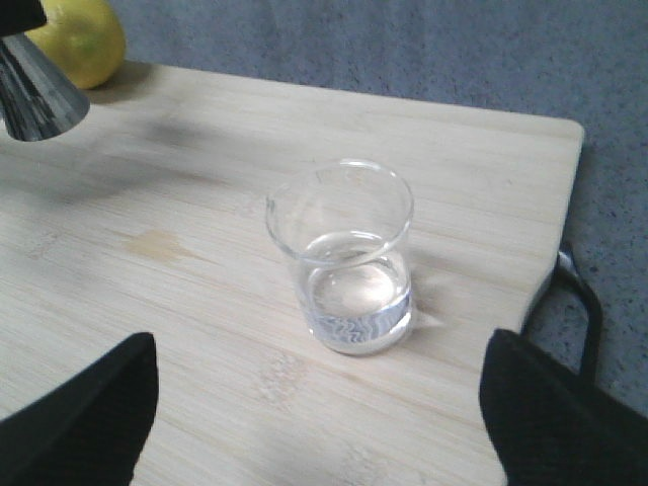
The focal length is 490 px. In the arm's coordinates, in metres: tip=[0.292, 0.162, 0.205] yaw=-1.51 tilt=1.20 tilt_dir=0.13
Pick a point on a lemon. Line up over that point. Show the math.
Lemon: pixel (82, 37)
Where the gripper would land: (368, 478)
Offset right in the image ~ -0.153 m
Offset up in the image ~ 0.259 m
Image right, in the arm's axes = (cos(yaw), sin(yaw)) = (cos(-1.51), sin(-1.51)) = (0.061, -0.998)
Image up, in the arm's axes = (-sin(yaw), cos(yaw)) = (0.998, 0.061)
Move = offset right * image right + offset up * image up = -0.153 * (0.061, -0.998) + 0.259 * (0.998, 0.061) = (0.249, 0.168) m
New position = tip + move = (0.292, 0.162) + (0.249, 0.168) = (0.541, 0.330) m
Distance to move = sqrt(0.249**2 + 0.168**2) = 0.300 m
Already lined up (within 0.02 m)? 0.300 >= 0.02, so no
